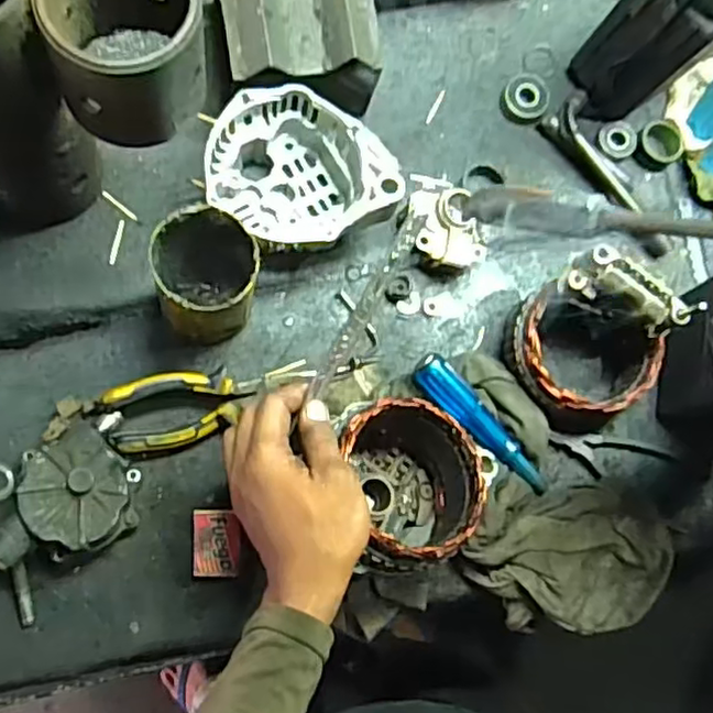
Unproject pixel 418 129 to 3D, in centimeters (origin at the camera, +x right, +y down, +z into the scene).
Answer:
(5.3, -20.2, 67.4)

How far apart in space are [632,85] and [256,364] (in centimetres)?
40.0

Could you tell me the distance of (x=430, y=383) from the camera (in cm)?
57.0

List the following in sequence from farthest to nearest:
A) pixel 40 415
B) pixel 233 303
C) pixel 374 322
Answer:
pixel 374 322 > pixel 40 415 > pixel 233 303

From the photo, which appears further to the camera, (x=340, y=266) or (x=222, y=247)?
(x=340, y=266)

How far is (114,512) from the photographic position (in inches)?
19.97

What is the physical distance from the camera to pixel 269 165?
62.2cm

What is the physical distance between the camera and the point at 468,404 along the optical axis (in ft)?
1.885

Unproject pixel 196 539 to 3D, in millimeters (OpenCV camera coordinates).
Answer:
(-129, 148, 546)

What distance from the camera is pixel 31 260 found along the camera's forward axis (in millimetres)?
579

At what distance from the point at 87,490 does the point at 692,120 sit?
0.638m

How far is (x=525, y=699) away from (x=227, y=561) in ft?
3.587

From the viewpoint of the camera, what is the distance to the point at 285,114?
1.979ft

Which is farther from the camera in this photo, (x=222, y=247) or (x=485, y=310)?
(x=485, y=310)

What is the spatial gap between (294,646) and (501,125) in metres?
0.502

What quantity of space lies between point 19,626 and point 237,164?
1.374ft

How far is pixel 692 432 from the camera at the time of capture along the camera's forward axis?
641 millimetres

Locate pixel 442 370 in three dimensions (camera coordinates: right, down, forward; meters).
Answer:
(0.066, 0.013, 0.571)

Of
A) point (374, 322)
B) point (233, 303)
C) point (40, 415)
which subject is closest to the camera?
point (233, 303)

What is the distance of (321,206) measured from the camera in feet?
2.047

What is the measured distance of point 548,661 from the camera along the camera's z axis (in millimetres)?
1425

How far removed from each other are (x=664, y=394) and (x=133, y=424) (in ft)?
1.511
